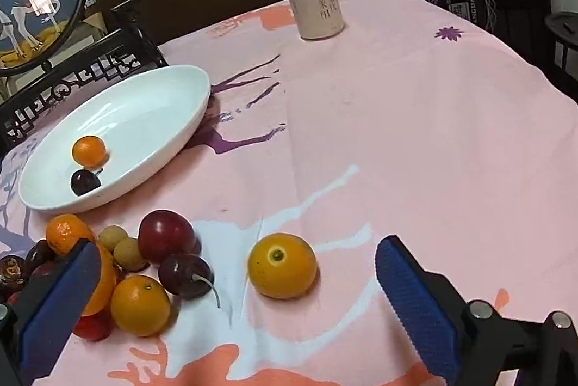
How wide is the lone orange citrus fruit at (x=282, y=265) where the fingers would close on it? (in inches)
1.4 in.

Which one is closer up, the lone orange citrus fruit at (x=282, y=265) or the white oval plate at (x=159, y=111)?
The lone orange citrus fruit.

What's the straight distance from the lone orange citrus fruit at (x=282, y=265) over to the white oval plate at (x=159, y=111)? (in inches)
11.8 in.

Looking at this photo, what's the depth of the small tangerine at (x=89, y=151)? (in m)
0.336 m.

